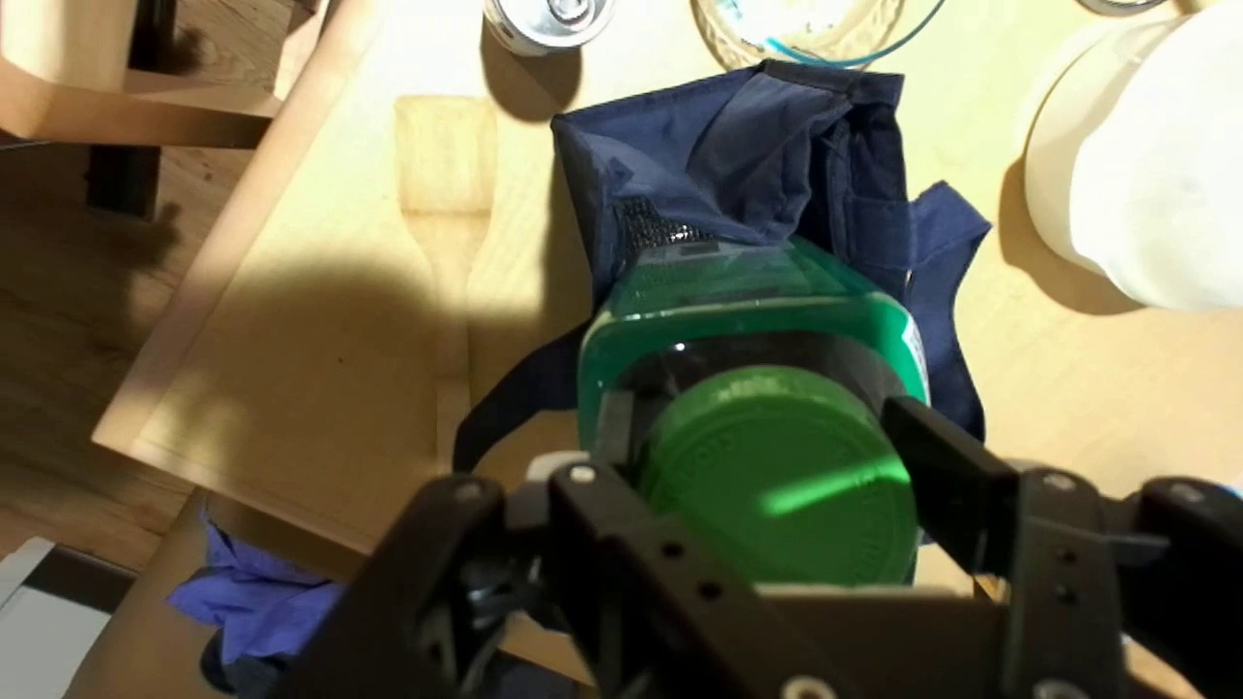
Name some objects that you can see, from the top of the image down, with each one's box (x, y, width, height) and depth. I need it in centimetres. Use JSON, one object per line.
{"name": "white plastic container", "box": [1025, 0, 218, 310], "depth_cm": 46.6}
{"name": "wooden chair", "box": [0, 0, 328, 148], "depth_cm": 32.9}
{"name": "wooden spatula", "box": [395, 96, 102, 376], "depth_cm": 45.0}
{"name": "purple cloth", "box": [167, 516, 177, 149], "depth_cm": 76.0}

